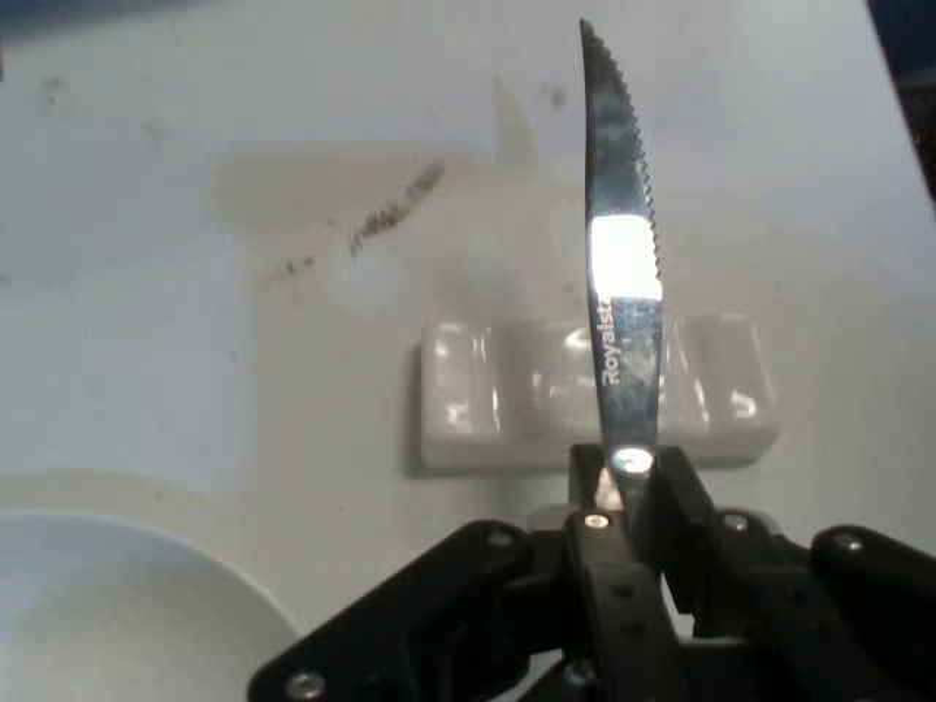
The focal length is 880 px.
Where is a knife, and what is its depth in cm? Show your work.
Position in the image: (625, 291)
Edges: (589, 274), (657, 271)
Span in the image = sqrt((657 - 589)**2 + (274 - 271)**2) = 68 px
Physical span ~ 1.4 cm
Depth = focal length * physical span / span in the image = 880 * 1.4 / 68 = 18.1 cm
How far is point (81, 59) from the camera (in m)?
0.327
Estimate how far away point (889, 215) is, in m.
0.313
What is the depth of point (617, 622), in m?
0.106
